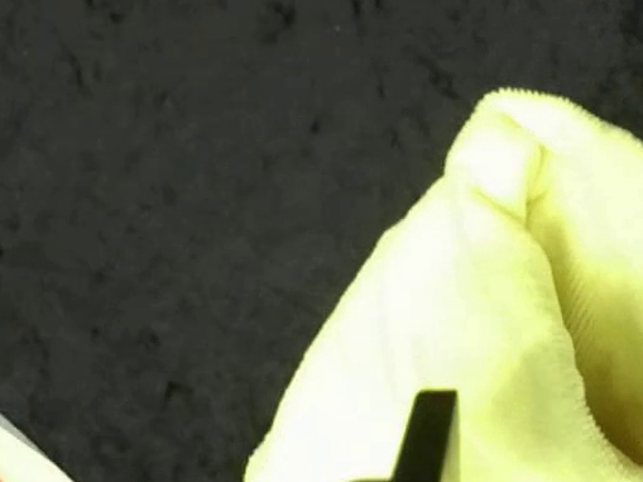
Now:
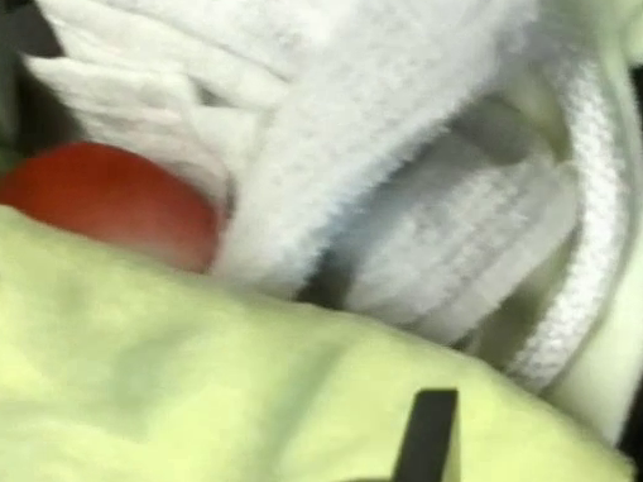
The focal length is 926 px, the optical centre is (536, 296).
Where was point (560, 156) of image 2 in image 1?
out of view
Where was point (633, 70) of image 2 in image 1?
out of view
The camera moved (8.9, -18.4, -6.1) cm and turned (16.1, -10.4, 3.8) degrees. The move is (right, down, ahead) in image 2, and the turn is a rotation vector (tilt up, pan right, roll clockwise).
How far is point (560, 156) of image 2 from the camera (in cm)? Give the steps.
In image 1: out of view, so can't triangulate
Estimated depth: about 25.7 cm
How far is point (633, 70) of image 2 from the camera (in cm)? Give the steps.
In image 1: out of view, so can't triangulate
Estimated depth: about 26.8 cm
